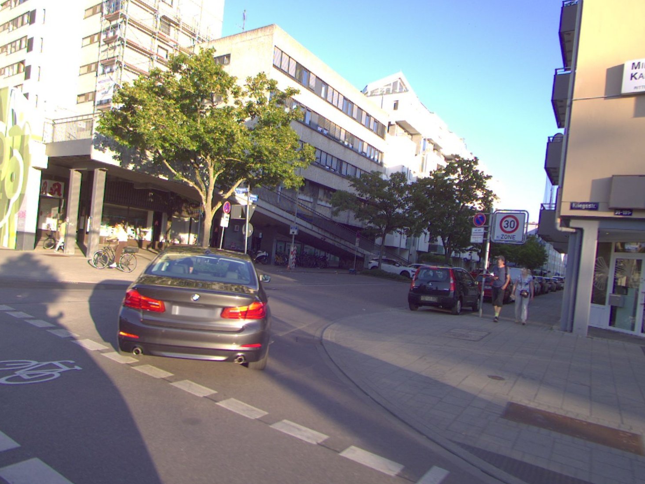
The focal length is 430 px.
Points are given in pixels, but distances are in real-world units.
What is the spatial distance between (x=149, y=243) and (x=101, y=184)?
15050mm

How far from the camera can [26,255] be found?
1856 cm

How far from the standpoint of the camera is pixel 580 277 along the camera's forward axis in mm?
11271

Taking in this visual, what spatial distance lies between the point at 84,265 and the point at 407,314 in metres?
12.9

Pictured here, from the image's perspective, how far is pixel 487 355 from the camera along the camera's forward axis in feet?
26.0

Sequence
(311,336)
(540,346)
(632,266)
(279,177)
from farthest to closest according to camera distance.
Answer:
(279,177), (632,266), (540,346), (311,336)

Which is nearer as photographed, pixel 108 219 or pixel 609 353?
pixel 609 353

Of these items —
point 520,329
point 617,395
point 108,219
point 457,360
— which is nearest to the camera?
point 617,395

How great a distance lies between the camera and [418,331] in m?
10.1

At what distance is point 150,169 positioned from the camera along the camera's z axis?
2132 centimetres

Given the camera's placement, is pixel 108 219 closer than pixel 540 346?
No

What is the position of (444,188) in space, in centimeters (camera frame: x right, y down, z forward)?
(1469, -617, 5318)

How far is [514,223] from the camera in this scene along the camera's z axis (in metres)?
13.1

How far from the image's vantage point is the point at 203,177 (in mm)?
24277

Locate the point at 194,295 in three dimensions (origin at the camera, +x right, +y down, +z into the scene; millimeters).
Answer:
(-1333, 539, 4419)

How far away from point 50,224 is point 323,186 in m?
27.5

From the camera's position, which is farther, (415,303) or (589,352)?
(415,303)

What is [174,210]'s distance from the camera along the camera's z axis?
1433 inches

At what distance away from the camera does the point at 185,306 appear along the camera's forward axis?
449 centimetres

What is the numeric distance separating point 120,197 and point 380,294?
22.3 metres

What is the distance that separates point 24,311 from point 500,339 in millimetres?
9300

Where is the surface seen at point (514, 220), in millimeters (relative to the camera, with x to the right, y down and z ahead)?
(5636, -592, 13092)

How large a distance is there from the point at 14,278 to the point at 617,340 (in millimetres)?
16377
